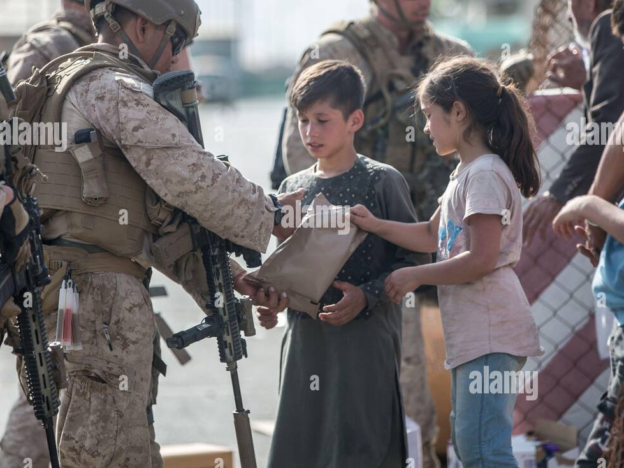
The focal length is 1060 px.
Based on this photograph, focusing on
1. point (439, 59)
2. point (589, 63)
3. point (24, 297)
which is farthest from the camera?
point (589, 63)

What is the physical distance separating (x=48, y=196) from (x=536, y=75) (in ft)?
10.9

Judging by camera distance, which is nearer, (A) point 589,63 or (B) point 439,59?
(B) point 439,59

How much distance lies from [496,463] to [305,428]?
27.4 inches

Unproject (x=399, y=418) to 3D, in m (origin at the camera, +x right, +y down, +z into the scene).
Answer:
(0.31, 0.66, 3.77)

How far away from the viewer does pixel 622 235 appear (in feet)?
11.6

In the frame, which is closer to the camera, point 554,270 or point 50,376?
point 50,376

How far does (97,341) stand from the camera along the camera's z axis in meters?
3.45

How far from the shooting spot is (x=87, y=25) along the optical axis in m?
5.04

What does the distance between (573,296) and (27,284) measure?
293 cm

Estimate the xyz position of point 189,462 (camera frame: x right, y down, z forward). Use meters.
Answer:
(-0.52, 0.96, 4.47)

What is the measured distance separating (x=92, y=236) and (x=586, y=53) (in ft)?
9.35

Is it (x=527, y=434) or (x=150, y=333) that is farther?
(x=527, y=434)

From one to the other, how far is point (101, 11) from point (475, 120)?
1327 mm

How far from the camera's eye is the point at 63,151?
3.44 meters

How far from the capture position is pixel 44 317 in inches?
141

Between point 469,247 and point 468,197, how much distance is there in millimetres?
177

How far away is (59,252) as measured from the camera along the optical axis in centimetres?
347

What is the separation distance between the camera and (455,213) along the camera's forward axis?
3550 millimetres

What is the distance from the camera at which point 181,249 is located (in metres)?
3.61

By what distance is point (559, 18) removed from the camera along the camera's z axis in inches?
235

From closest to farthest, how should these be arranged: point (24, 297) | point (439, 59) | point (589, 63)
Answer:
point (24, 297)
point (439, 59)
point (589, 63)

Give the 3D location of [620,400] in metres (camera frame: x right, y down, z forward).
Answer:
(1.04, 0.56, 3.57)
